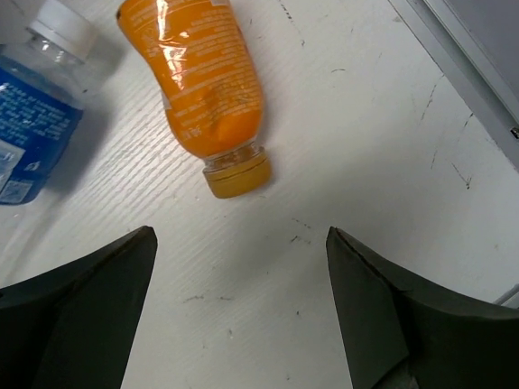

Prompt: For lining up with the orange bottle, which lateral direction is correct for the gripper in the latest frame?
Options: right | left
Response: left

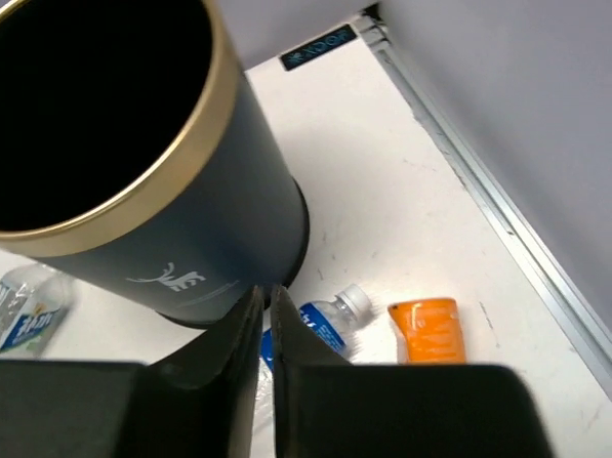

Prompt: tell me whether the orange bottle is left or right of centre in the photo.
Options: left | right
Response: right

